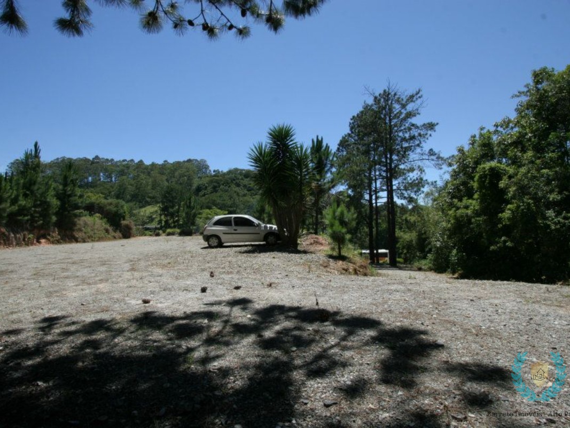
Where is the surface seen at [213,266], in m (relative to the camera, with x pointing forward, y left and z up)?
(9.72, 1.94, -1.44)

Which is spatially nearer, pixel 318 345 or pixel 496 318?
pixel 318 345

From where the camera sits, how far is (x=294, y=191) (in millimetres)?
13085

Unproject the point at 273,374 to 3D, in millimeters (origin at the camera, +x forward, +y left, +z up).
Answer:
(2979, 94, -1345)

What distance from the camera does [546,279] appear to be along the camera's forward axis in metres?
9.52

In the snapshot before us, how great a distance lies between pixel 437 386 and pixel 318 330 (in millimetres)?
1551

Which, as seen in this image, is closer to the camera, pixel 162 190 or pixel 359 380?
pixel 359 380

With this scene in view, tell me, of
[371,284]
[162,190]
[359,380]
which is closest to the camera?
[359,380]

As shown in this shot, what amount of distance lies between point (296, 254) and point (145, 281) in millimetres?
5237

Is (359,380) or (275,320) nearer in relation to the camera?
(359,380)

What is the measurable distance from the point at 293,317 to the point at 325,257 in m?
6.79

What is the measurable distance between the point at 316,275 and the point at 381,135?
72.5 feet

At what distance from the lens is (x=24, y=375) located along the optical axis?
2937mm

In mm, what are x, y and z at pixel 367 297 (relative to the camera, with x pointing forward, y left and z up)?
(5891, -1365, -1378)

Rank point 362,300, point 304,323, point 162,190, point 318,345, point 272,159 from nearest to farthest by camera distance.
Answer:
point 318,345 < point 304,323 < point 362,300 < point 272,159 < point 162,190

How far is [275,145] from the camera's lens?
13.2 meters

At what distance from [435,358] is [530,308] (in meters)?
2.72

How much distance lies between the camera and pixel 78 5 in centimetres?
526

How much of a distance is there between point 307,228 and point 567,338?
20834 mm

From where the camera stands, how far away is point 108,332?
403cm

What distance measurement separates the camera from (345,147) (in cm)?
3000

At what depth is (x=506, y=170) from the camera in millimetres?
11835

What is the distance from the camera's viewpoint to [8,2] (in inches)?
190
